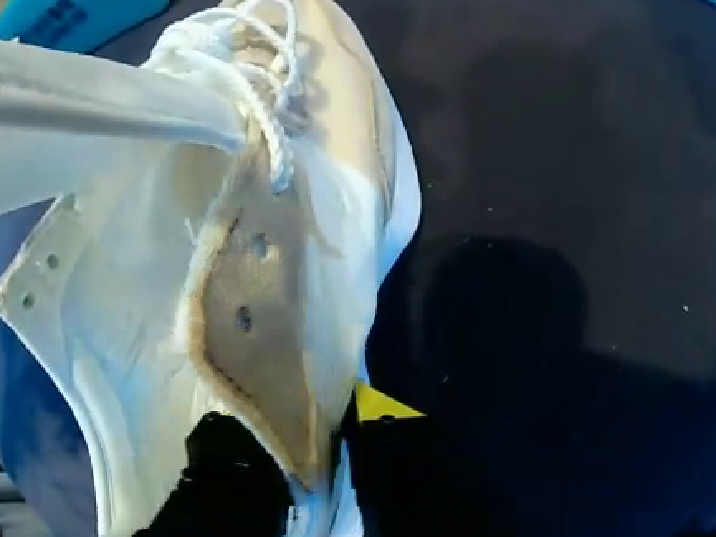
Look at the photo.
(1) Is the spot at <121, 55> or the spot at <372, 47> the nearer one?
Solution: The spot at <372, 47>.
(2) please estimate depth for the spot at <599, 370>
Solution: 12.5 centimeters.
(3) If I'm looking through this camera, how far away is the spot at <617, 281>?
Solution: 12.6 centimeters.
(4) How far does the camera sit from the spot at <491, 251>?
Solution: 14.4 centimeters.
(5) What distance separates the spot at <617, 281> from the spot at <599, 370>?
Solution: 4.0 centimeters.
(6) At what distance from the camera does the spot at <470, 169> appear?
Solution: 14.9 centimeters.
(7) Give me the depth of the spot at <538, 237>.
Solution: 13.9 centimeters.
